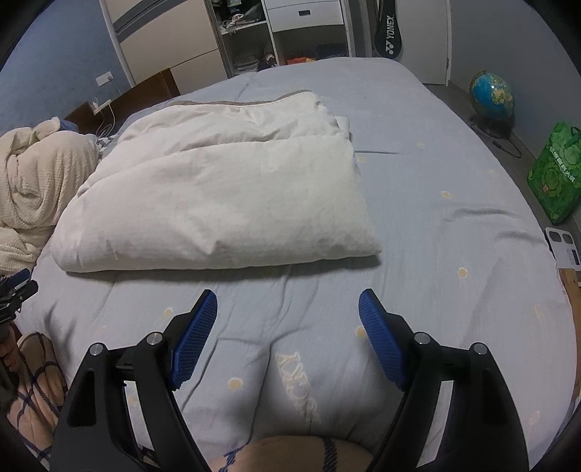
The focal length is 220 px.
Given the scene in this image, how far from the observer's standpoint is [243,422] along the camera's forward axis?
0.135 meters

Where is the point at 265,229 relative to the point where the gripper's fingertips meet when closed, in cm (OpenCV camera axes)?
(-2.1, -4.2, 5.2)

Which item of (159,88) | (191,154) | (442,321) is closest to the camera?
(442,321)

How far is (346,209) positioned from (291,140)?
8.6 cm

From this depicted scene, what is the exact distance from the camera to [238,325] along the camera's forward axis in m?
0.192

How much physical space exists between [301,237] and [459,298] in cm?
16.0

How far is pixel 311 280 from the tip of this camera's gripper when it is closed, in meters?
0.080

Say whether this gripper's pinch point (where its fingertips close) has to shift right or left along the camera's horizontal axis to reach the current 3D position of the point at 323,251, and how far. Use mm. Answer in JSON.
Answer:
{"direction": "right", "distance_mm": 27}

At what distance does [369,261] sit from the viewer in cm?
20.5

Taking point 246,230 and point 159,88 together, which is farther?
point 159,88

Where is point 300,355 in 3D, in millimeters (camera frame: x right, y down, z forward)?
(9, 98, 166)

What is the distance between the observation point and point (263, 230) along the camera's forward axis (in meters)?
0.182

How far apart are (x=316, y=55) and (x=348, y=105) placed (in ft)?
5.269

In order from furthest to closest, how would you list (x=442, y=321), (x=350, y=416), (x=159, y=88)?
(x=159, y=88)
(x=442, y=321)
(x=350, y=416)

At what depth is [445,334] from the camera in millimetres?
144

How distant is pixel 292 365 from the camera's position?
6.37 inches

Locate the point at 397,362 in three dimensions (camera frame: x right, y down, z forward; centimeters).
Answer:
(3.9, 4.6, 6.5)

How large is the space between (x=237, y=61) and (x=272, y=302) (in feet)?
6.561

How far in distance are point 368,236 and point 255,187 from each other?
103mm

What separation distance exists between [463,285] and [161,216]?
300mm

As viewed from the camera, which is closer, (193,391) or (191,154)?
(193,391)

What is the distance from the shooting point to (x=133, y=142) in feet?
0.816

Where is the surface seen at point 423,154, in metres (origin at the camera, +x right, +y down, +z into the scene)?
(0.206, -0.127, 0.284)

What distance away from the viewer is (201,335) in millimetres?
89

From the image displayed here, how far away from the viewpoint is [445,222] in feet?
0.686

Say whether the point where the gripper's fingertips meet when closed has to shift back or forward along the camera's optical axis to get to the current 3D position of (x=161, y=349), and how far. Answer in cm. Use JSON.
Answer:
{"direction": "back", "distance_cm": 6.5}

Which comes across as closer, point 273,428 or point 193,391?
point 273,428
